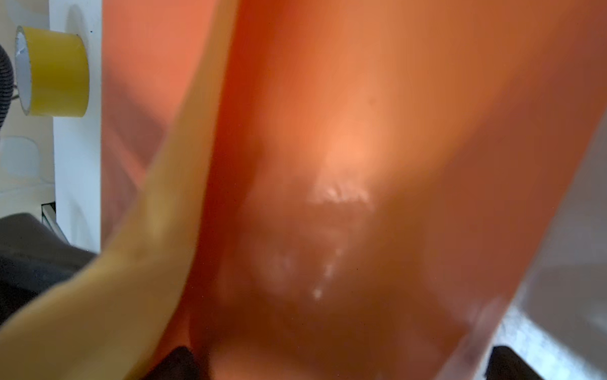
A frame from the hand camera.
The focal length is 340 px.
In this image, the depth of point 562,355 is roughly 97 mm.
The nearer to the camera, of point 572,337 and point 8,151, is point 572,337.
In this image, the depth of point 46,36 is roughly 390 mm.
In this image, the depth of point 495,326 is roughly 109 mm.
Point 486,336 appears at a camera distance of 111 mm.
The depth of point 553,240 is 95 mm.
